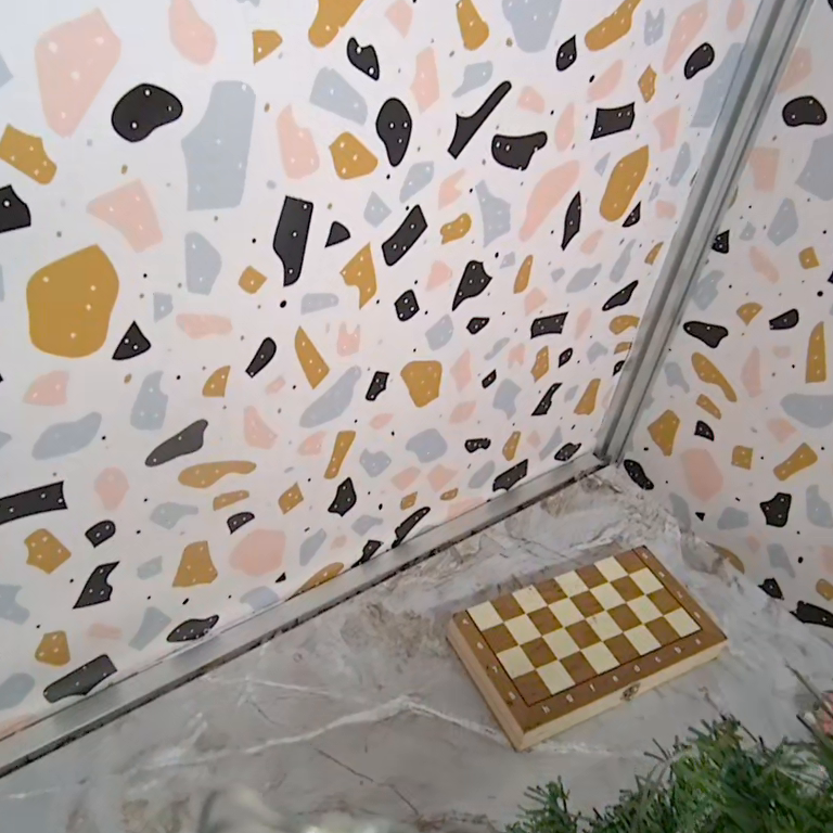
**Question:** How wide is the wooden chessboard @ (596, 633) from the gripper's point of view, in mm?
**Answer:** Looks like 123 millimeters.

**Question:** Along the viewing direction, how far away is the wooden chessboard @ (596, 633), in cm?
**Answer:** Around 67.7 centimeters.

